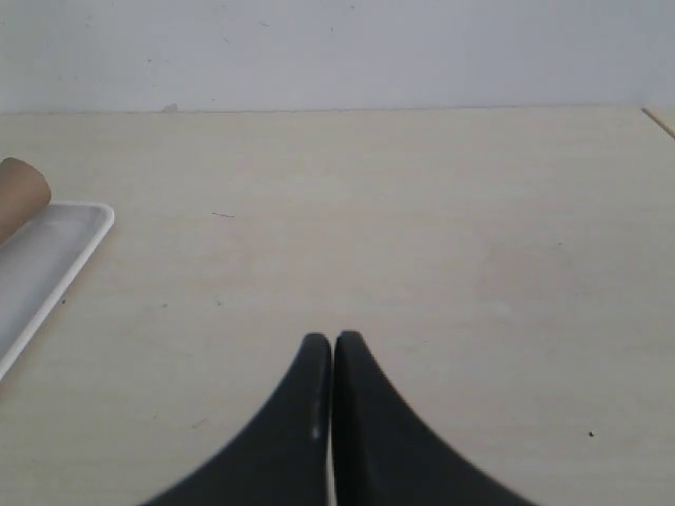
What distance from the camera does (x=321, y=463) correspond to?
70 mm

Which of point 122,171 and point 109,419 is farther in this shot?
point 122,171

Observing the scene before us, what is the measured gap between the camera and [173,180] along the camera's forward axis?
0.54m

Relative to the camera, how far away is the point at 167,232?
46.4cm

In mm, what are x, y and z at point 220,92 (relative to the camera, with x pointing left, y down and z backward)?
(147, -178, -669)

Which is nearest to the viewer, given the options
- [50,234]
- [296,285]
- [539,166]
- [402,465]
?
[402,465]

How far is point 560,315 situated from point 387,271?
0.420 ft

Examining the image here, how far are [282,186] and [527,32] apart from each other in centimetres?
34.5

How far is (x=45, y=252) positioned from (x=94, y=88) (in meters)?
0.31

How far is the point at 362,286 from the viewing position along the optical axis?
39.9 centimetres

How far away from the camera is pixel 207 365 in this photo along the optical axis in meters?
0.34

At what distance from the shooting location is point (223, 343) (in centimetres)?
35.6

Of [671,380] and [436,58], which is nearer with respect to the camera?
[671,380]

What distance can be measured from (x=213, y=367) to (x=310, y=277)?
10.5 centimetres

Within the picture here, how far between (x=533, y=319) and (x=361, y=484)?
331 millimetres

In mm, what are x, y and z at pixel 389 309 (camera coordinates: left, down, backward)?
(-39, 57, -378)

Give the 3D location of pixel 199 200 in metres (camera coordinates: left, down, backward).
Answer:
(0.132, -0.029, -0.506)

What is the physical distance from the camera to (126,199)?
511mm

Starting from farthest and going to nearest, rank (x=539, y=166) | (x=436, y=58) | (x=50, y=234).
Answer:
(x=436, y=58)
(x=539, y=166)
(x=50, y=234)

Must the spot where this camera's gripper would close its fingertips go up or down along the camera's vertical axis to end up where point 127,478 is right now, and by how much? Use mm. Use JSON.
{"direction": "down", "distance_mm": 100}

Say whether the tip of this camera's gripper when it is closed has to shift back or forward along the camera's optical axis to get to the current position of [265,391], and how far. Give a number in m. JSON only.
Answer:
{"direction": "forward", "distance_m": 0.202}

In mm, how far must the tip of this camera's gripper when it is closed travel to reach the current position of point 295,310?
262

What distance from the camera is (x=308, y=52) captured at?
63.4 cm

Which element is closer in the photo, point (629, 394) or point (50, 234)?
point (629, 394)

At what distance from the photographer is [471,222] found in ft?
1.52

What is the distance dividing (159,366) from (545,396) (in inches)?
9.54

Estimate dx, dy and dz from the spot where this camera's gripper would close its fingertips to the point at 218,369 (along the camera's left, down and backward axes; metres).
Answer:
(0.075, 0.058, -0.217)
